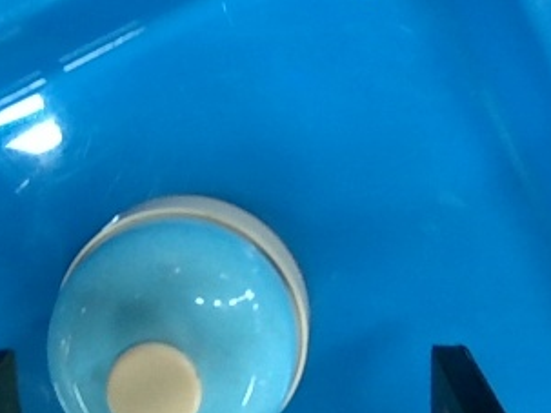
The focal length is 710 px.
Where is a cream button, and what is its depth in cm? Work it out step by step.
Location: (153, 382)
Opposite edges: (108, 390), (200, 390)
Apparent span = 200 - 108 = 92 px
Real span ≈ 1.9 cm
Distance = focal length × real span / apparent span = 710 × 1.9 / 92 = 14.7 cm
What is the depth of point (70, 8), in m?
0.16
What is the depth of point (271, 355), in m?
0.16
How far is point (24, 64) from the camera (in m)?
0.17
